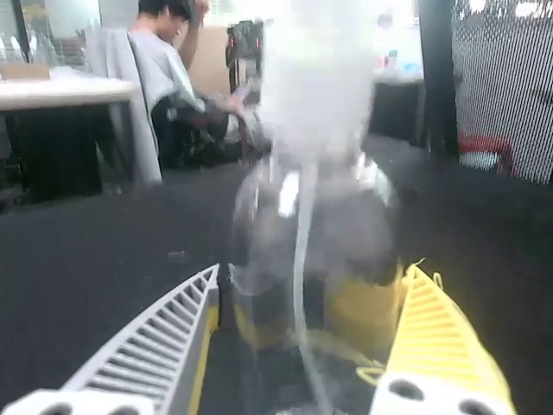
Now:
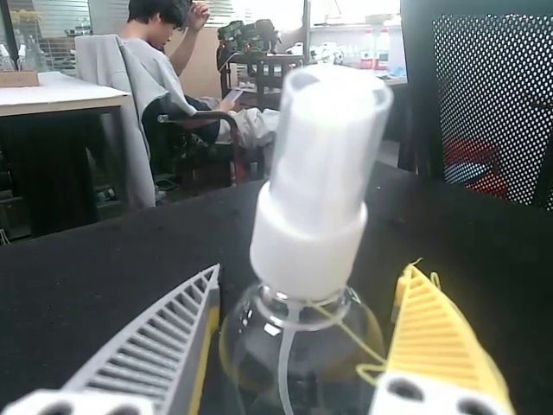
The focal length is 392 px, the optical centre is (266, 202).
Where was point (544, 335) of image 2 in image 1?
out of view
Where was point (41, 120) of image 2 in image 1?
[50, 112]
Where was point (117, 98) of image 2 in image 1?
[127, 91]
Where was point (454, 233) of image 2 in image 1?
[470, 201]
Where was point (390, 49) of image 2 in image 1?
[400, 46]
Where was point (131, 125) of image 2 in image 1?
[140, 118]
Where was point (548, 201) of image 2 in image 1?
out of view
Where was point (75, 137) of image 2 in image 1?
[84, 129]
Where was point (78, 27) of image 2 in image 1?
[88, 26]
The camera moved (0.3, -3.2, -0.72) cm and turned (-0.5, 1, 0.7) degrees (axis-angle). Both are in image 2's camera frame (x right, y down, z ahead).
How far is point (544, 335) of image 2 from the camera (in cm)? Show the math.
Match in image 1: out of view, so can't triangulate
Depth by eye ~ 22.6 cm
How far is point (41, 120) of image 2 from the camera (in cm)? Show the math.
Match in image 1: (50, 112)
Lens distortion: small
Without the rotation = (50, 112) rotated by (0.5, -1, -0.7) degrees = (39, 110)
Shift in y = 110 - 120 = -10 px
Pixels from centre = 110 - 202 = -92 px
Depth = (focal length * move down - pixels from centre * move ahead) / shift = (392 * (-3.2) - (-92) * (-0.72)) / (-10) = (-1254.4 - 66.24) / (-10) = -1320.64 / (-10) = 132.1 cm
